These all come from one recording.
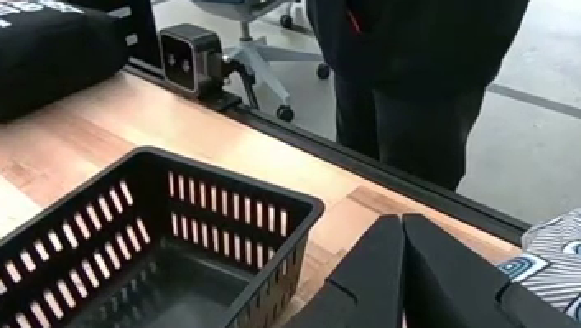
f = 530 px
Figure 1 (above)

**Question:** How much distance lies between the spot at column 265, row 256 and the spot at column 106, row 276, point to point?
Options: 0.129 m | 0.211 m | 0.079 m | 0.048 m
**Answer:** 0.079 m

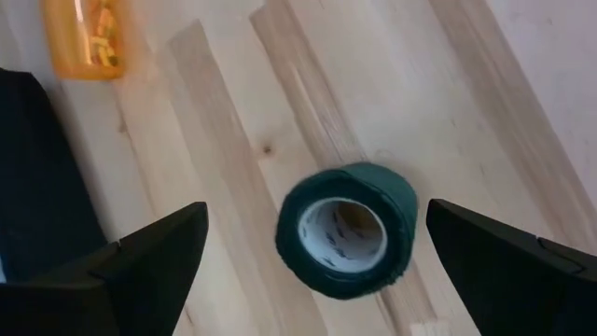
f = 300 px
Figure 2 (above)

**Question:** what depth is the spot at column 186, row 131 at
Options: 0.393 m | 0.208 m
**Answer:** 0.208 m

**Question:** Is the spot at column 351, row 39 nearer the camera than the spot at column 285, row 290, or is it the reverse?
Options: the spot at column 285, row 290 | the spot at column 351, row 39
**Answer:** the spot at column 351, row 39

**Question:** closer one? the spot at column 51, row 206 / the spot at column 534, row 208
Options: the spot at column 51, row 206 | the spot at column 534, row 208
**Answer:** the spot at column 534, row 208

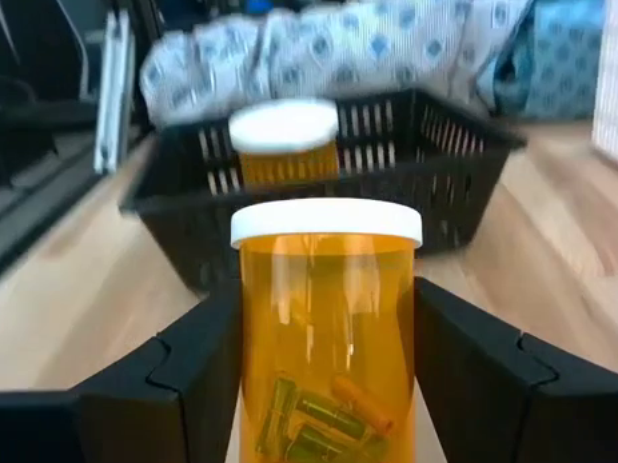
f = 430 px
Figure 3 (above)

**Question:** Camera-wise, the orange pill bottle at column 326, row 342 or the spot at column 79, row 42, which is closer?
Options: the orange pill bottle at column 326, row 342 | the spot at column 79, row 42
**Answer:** the orange pill bottle at column 326, row 342

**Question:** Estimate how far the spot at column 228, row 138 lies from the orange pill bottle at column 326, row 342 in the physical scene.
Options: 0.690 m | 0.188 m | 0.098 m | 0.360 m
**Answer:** 0.188 m

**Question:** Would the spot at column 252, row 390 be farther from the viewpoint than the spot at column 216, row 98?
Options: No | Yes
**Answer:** No

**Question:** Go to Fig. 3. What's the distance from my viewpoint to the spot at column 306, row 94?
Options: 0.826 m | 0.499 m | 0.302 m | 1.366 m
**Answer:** 0.302 m

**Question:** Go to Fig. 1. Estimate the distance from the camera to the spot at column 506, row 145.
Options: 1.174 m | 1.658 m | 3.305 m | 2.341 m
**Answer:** 1.658 m

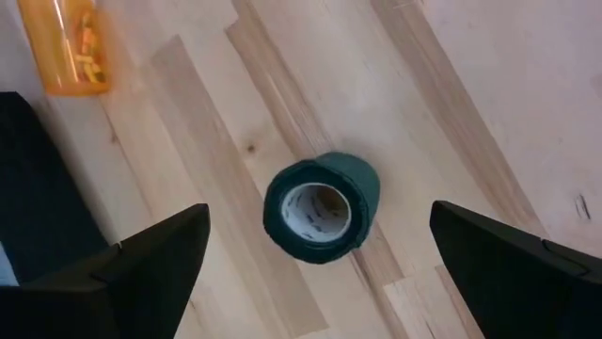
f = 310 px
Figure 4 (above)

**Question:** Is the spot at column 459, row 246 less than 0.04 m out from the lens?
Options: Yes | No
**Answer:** No

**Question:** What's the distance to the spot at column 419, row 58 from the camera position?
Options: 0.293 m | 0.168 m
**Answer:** 0.168 m

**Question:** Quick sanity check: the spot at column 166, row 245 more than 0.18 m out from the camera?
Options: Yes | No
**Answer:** No

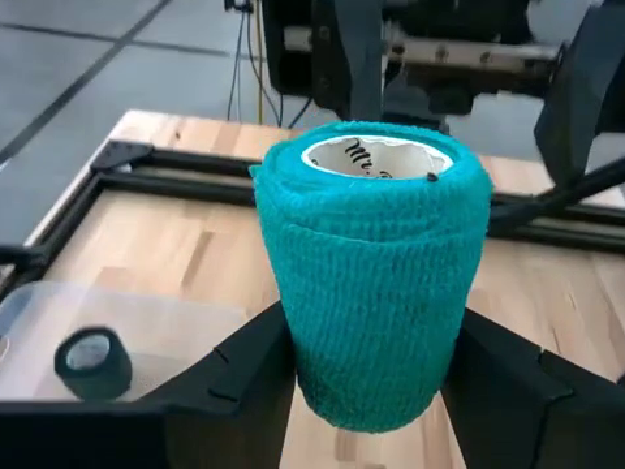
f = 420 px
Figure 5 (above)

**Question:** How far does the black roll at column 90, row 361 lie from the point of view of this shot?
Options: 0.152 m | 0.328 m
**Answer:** 0.328 m

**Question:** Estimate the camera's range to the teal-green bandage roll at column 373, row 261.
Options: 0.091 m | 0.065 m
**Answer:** 0.065 m

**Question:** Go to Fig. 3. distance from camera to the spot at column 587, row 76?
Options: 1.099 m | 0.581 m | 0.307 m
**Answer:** 0.307 m

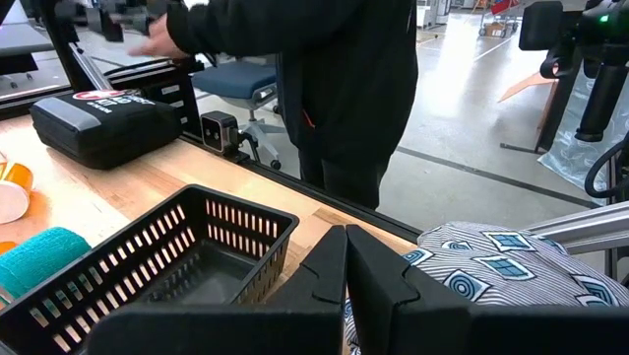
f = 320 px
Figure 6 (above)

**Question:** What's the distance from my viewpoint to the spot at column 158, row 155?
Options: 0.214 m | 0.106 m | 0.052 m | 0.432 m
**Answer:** 0.432 m

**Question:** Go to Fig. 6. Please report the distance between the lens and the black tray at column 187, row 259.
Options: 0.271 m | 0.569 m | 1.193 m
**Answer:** 0.271 m

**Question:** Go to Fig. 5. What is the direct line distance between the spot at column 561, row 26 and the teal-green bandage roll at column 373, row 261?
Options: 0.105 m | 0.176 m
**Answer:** 0.176 m

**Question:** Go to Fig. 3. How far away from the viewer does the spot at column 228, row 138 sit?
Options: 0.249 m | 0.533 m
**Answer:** 0.249 m

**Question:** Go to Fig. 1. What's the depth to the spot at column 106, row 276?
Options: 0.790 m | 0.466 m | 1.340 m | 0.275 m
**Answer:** 0.275 m

